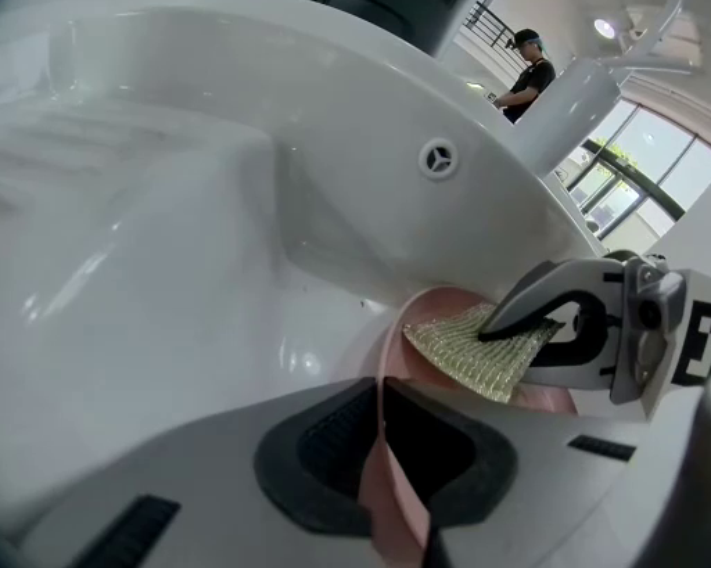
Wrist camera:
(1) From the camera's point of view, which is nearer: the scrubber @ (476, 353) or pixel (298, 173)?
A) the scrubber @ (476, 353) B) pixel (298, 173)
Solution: B)
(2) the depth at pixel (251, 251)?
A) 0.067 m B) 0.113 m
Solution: B)
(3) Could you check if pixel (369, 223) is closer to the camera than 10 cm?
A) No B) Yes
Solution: A)
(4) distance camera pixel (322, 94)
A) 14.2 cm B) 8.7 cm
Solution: B)
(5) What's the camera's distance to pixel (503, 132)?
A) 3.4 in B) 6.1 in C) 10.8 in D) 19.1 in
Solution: B)
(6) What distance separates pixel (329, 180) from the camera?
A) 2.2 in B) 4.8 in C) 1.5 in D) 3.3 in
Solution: B)
